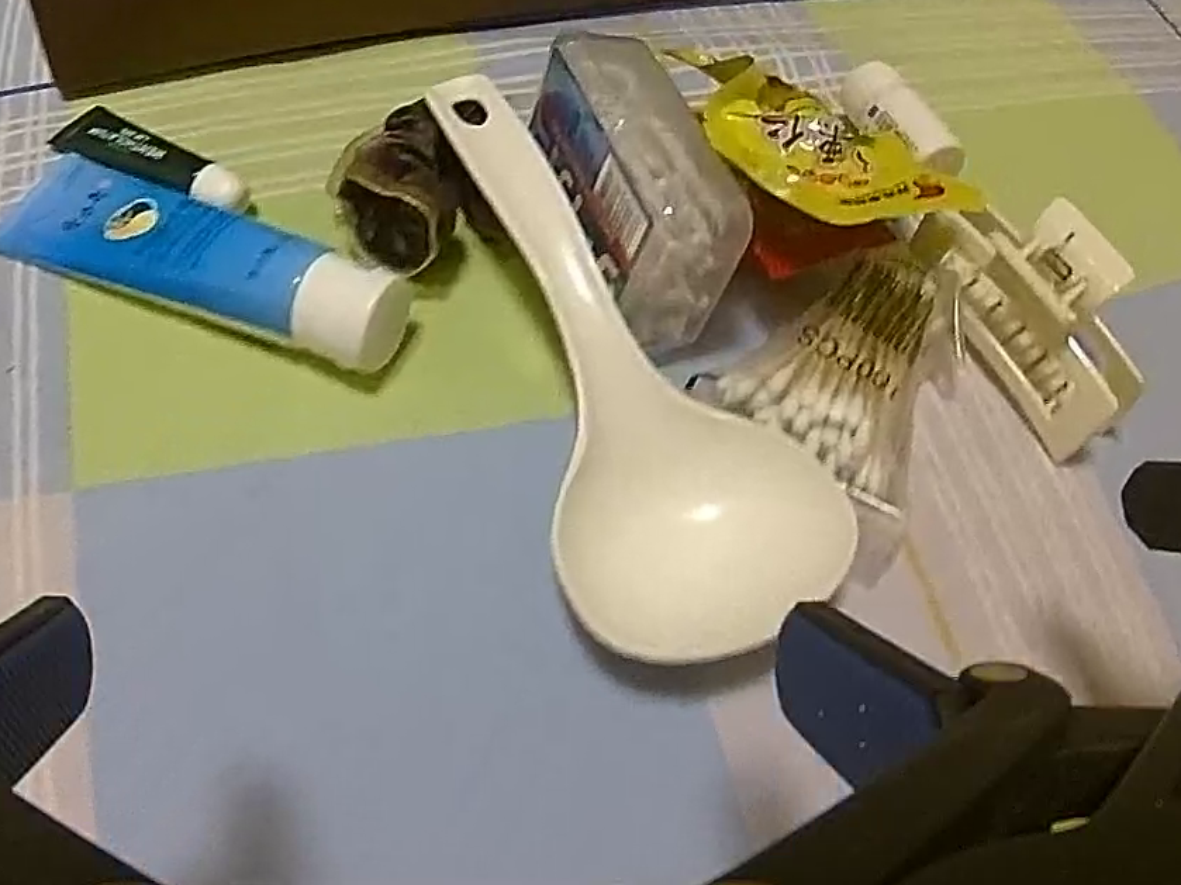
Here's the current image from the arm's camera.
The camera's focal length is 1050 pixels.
From the image, the width of the blue tube is estimated at 31 millimetres.
